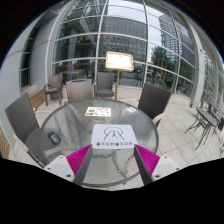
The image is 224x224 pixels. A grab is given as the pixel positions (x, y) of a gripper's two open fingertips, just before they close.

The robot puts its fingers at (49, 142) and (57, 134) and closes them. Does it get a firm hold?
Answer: Yes

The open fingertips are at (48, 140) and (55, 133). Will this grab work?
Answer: Yes

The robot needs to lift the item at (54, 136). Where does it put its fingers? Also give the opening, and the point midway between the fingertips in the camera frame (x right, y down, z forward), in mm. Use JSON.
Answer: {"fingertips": [[48, 141], [56, 133]], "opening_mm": 82, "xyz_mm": [-370, 161, 432]}

